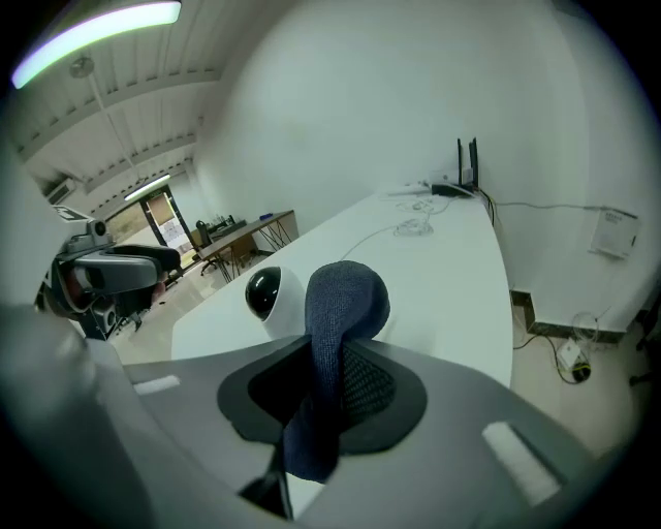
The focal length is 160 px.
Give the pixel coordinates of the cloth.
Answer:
(337, 342)

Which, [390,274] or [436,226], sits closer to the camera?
[390,274]

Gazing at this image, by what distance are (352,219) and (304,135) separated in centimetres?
93.7

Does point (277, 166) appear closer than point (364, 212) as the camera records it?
No

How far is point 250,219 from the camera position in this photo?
2.084 m

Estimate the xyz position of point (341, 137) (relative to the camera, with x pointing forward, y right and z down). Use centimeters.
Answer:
(82.1, 7.6, -76.5)

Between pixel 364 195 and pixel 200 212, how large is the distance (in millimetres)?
4350

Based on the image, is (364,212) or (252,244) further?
(252,244)

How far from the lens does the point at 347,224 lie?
44.8 centimetres

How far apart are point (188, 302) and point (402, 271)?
2814 mm

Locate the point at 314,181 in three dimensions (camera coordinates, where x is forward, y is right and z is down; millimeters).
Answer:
(1130, -114, -617)

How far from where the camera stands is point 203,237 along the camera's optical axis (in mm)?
2681

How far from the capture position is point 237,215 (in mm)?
2264

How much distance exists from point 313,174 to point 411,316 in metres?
1.212

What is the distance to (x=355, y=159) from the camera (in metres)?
0.860

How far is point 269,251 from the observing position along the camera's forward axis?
2346mm

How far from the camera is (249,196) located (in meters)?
1.775

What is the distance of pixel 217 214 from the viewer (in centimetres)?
282.1
